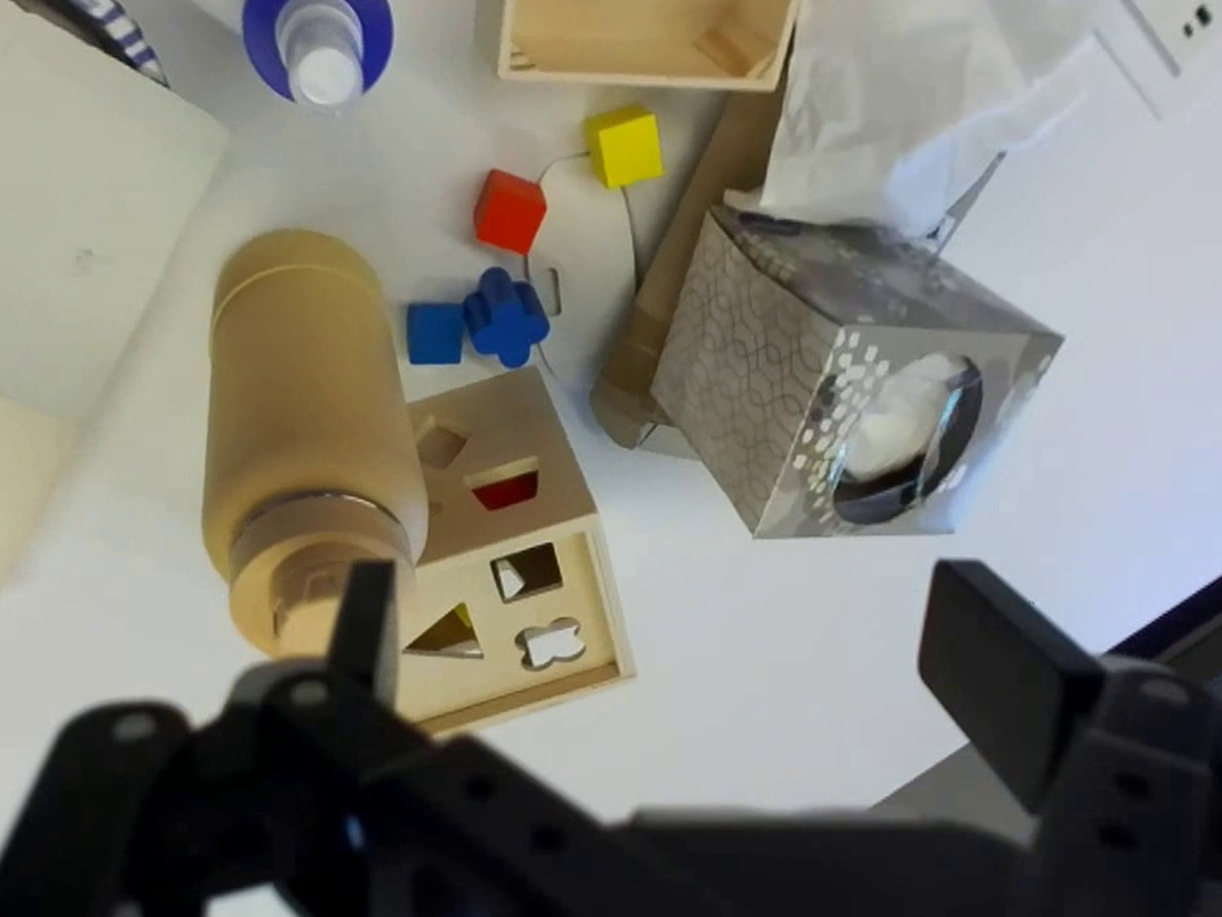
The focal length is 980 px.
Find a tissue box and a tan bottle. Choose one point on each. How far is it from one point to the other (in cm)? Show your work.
Tissue box: at (866, 389), depth ≈ 42.6 cm
Tan bottle: at (306, 389), depth ≈ 39.7 cm
Gap across the image ≈ 23.9 cm
Depth gap = 42.6 - 39.7 = 2.9 cm
Total distance = sqrt(gap across the image^2 + depth gap^2) = sqrt(23.9^2 + 2.9^2) = 24.1 cm
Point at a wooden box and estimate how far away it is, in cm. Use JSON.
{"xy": [499, 526], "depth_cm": 49.2}
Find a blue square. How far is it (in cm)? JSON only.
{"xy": [435, 331], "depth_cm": 54.1}
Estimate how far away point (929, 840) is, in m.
0.093
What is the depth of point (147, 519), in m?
0.607
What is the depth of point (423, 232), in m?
0.527
